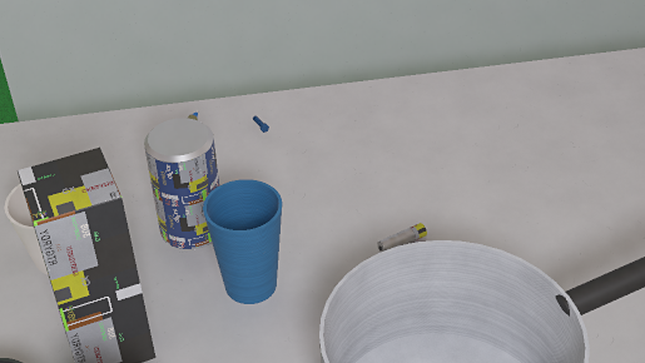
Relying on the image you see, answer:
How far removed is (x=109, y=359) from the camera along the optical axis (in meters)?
0.858

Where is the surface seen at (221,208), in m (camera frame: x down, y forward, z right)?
(0.025, 0.909, -0.094)

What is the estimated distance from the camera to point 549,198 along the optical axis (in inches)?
40.64

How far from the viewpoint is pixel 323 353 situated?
73.6cm

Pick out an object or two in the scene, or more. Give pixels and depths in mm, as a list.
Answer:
- box (89, 260): 779 mm
- cup (246, 248): 869 mm

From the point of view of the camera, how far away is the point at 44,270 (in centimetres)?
96.0

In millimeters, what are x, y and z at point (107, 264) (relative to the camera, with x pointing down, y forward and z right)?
(67, 789, -174)

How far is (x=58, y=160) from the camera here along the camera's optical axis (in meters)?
0.789

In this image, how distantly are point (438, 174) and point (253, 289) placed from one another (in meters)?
0.264

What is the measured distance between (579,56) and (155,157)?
0.577 m

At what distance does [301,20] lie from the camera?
140.5 cm

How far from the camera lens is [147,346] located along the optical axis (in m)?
0.867

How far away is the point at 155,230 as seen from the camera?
3.307ft

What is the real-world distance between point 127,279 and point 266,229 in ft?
0.427
